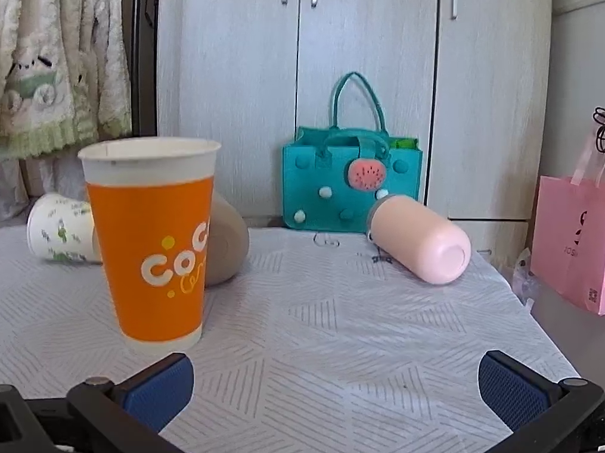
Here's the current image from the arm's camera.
[request] What should the robot do to move the pink tumbler located at (x=430, y=245) to where the paper cup located at (x=148, y=186) is? Give the distances along the camera's left/right, up/down and forward/back. (in centimeters) Positive means right and up and forward.
[reply] -18.7, 2.9, -16.0
[request] is the pink tumbler less than 3 cm across
[reply] No
